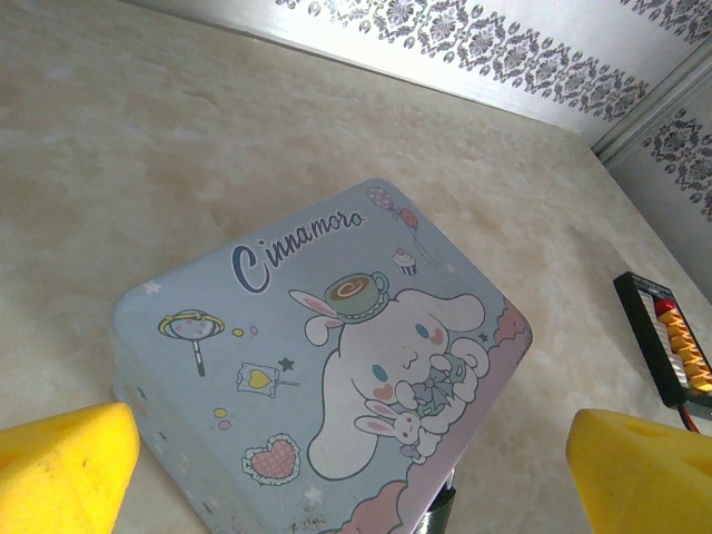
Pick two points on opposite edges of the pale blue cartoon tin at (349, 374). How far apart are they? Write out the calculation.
Physical span ≈ 19.0 cm
Edges: (159, 462), (507, 301)
Span in pixels = √((507 − 159)² + (462 − 301)²) = 383 px
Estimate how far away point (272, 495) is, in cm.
13.7
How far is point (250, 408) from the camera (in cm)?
15.0
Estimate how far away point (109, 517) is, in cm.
8.4
